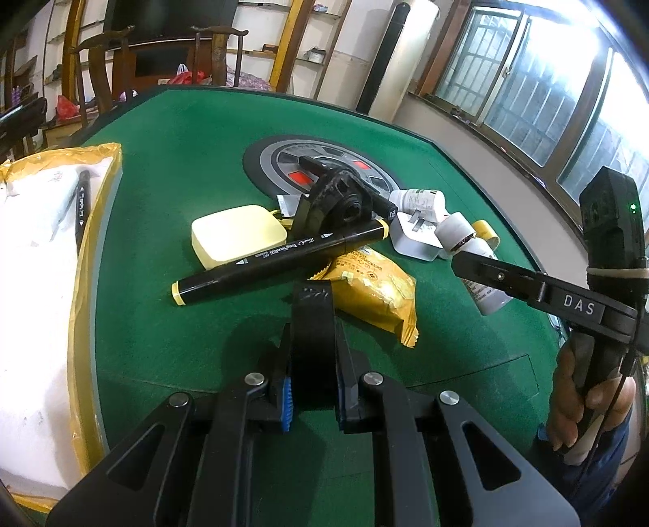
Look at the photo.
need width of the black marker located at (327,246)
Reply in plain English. The estimated width of the black marker located at (327,246) is 0.6 in.
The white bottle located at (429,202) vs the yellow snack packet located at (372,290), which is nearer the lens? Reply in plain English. The nearer to the camera, of the white bottle located at (429,202) and the yellow snack packet located at (372,290), is the yellow snack packet.
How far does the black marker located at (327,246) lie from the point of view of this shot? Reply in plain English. Measured from the camera, the black marker located at (327,246) is 6.4 in away.
